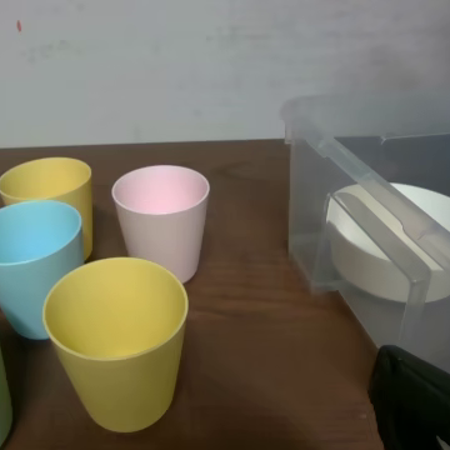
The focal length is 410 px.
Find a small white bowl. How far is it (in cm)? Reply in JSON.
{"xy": [368, 269], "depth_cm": 26.3}
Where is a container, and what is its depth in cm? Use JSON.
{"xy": [439, 139], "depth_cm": 34.7}
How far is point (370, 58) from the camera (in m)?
0.526
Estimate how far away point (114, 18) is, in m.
0.499
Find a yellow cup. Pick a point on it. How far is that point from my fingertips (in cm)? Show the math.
Where the fingertips would meet: at (164, 369), depth ≈ 9.5 cm
Yellow cup: at (118, 301), depth ≈ 25.2 cm
Ahead = object depth - fingertip depth = 25.2 - 9.5 = 15.7 cm
Right of the fingertips ≈ -3.1 cm
Down from the fingertips ≈ 1.3 cm
Total distance = √(ahead² + right² + down²) = √(15.7² + (-3.1)² + 1.3²) = 16.1 cm
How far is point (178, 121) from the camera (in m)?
0.576
